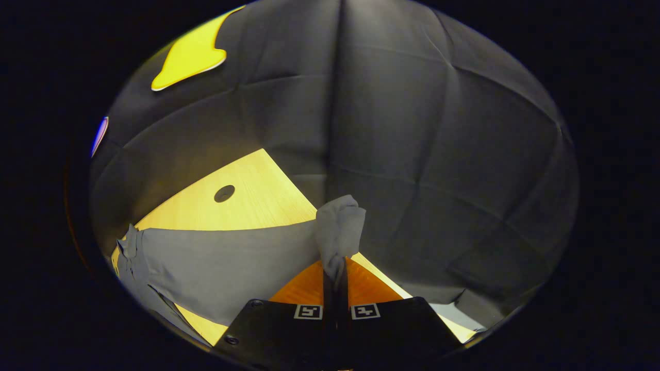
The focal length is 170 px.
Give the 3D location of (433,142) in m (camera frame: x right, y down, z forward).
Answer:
(0.234, -0.123, 0.313)

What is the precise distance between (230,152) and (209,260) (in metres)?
0.317

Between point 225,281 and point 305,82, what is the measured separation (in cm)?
48.8

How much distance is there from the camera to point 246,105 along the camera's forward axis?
30.5 centimetres

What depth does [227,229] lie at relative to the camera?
0.222m

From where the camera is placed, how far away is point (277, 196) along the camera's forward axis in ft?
0.885

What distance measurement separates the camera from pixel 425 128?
0.997 feet

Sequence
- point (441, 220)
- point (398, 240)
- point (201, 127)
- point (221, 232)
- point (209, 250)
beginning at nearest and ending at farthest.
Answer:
point (209, 250), point (221, 232), point (201, 127), point (441, 220), point (398, 240)

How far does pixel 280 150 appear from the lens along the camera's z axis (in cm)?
45.3

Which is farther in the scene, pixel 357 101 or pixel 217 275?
pixel 357 101

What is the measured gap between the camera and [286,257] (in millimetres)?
184

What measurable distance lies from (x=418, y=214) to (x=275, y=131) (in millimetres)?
488

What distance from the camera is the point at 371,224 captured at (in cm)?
55.2

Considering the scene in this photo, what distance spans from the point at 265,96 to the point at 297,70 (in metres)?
0.110

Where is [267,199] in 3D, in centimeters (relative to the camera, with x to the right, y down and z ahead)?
(-10.9, 1.8, 26.7)

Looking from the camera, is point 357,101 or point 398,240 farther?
point 398,240

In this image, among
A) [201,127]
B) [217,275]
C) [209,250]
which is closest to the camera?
[217,275]

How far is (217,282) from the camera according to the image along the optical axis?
151 mm

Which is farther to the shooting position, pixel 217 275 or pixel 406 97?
pixel 406 97

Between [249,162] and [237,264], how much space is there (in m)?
0.290

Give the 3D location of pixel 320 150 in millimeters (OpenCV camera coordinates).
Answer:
(-32, -130, 473)

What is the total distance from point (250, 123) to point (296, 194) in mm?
260

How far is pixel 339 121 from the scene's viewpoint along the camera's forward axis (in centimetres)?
39.2
